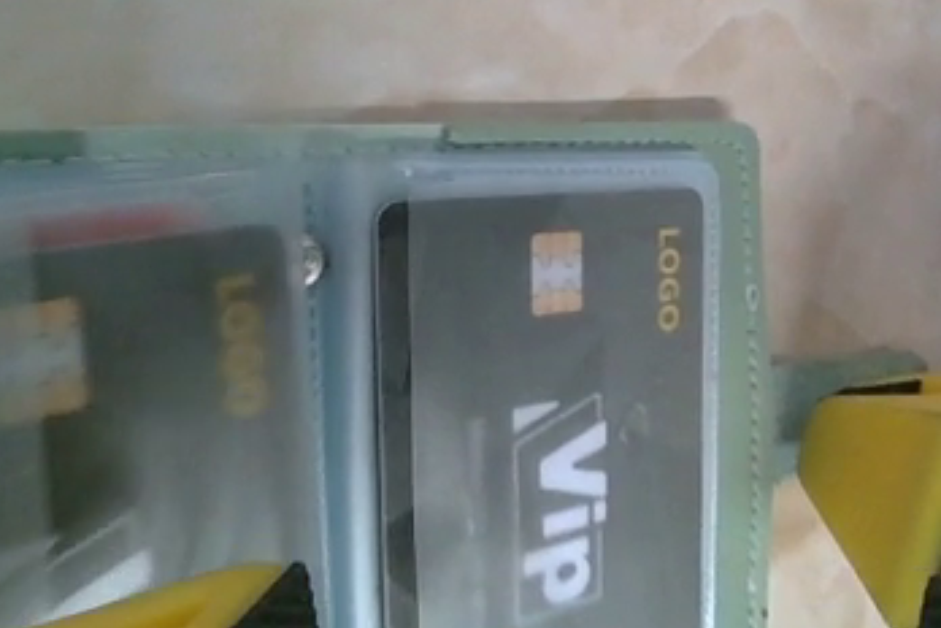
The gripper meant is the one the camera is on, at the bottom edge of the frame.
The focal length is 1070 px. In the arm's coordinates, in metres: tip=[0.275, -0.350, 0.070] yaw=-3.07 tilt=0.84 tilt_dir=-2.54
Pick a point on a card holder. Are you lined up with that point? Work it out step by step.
Card holder: pixel (333, 472)
Going straight down, the gripper lands at: (349, 499)
Error right in the image ~ -0.002 m
Error up in the image ~ 0.004 m
Image right, in the arm's axes = (cos(yaw), sin(yaw)) = (cos(-3.07), sin(-3.07)) = (-0.997, -0.072)
Image up, in the arm's axes = (-sin(yaw), cos(yaw)) = (0.072, -0.997)
Move = error right * image right + error up * image up = -0.002 * (-0.997, -0.072) + 0.004 * (0.072, -0.997) = (0.002, -0.004) m
New position = tip + move = (0.275, -0.350) + (0.002, -0.004) = (0.277, -0.354) m
Distance to move = sqrt(0.002**2 + (-0.004)**2) = 0.004 m
Lined up (within 0.02 m)? 0.004 < 0.02, so yes
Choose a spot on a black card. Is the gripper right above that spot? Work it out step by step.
Black card: pixel (550, 523)
Going straight down, the gripper lands at: (349, 499)
Error right in the image ~ 0.031 m
Error up in the image ~ -0.009 m
Image right, in the arm's axes = (cos(yaw), sin(yaw)) = (cos(-3.07), sin(-3.07)) = (-0.997, -0.072)
Image up, in the arm's axes = (-sin(yaw), cos(yaw)) = (0.072, -0.997)
Move = error right * image right + error up * image up = 0.031 * (-0.997, -0.072) + (-0.009) * (0.072, -0.997) = (-0.032, 0.007) m
New position = tip + move = (0.275, -0.350) + (-0.032, 0.007) = (0.243, -0.343) m
Distance to move = sqrt((-0.032)**2 + 0.007**2) = 0.033 m
Lined up (within 0.02 m)? 0.033 >= 0.02, so no
